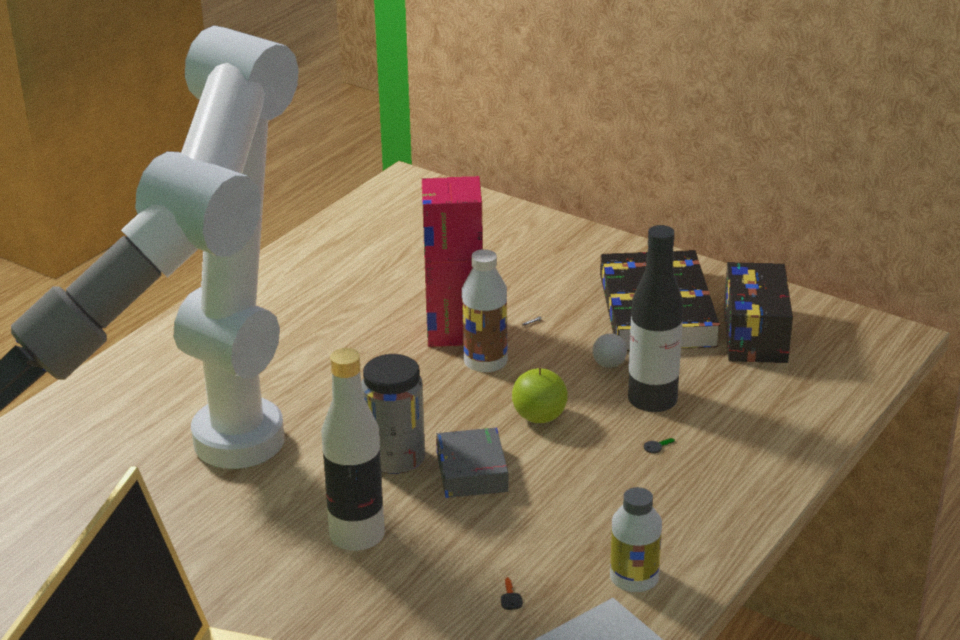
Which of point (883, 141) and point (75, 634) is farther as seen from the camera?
point (883, 141)

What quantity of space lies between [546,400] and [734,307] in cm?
28.5

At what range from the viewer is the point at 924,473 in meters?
2.312

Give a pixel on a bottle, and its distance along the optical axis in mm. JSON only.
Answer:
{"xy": [636, 542], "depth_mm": 1688}

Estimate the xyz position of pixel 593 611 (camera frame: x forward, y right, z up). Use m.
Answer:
(1.696, 0.116, -0.297)

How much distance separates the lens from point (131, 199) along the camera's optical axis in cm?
362.1

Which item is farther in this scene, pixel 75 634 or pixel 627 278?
pixel 627 278

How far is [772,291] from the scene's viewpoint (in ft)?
6.841

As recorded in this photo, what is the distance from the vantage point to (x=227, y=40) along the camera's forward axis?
5.668ft

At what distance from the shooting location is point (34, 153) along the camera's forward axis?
334.3cm

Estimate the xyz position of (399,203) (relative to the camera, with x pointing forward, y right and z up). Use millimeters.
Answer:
(2437, -118, 170)

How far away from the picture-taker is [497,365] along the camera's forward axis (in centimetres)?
206.6

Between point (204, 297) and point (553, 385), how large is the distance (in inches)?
16.42

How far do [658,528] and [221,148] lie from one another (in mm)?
579

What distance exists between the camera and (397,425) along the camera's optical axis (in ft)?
6.079

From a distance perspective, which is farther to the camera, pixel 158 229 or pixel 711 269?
pixel 711 269

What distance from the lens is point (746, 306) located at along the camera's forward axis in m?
2.056

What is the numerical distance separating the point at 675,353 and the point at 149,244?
67.9cm
